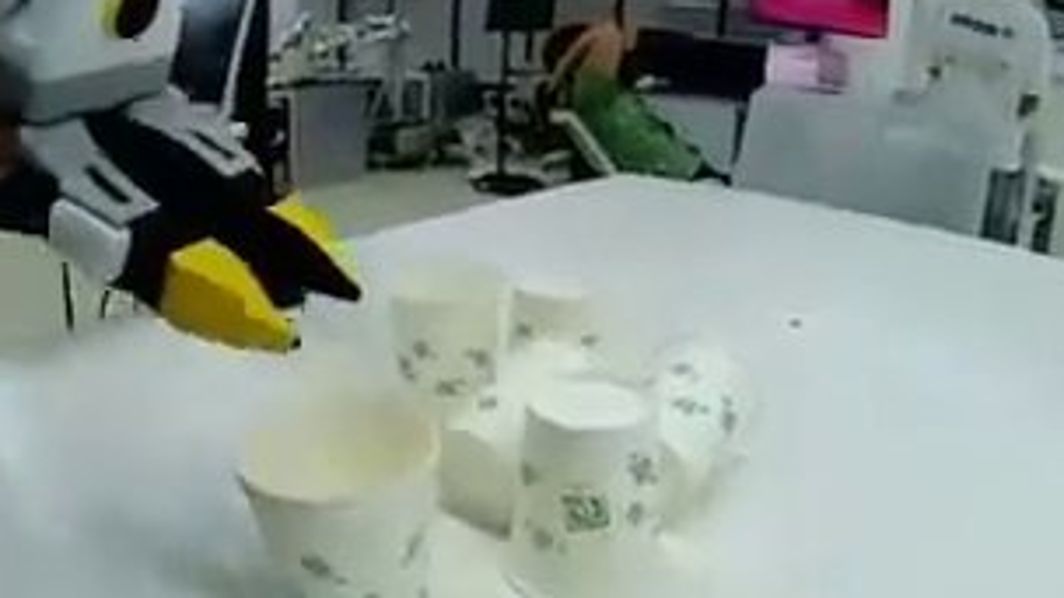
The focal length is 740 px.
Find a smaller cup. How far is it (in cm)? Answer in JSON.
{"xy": [701, 393], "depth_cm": 36.8}
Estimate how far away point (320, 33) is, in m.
4.819
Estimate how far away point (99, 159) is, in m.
0.224
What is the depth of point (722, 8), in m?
4.846
